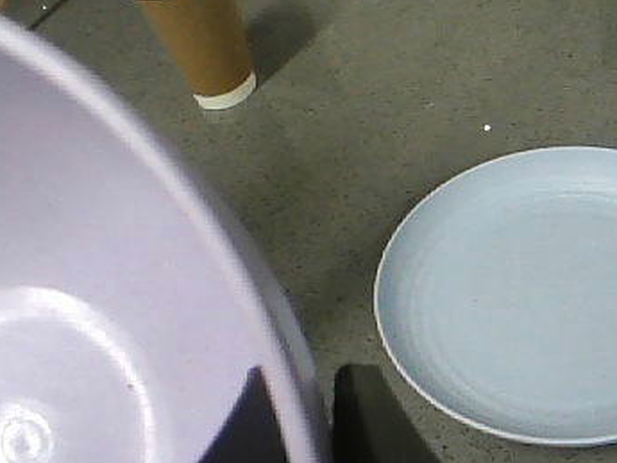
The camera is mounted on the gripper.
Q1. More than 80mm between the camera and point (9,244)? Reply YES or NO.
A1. YES.

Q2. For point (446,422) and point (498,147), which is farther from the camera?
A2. Point (498,147).

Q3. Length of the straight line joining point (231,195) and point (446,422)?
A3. Roughly 273mm.

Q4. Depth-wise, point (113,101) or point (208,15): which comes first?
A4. Point (113,101).

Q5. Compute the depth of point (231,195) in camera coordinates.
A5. Roughly 700mm.

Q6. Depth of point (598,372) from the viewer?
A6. Roughly 497mm.

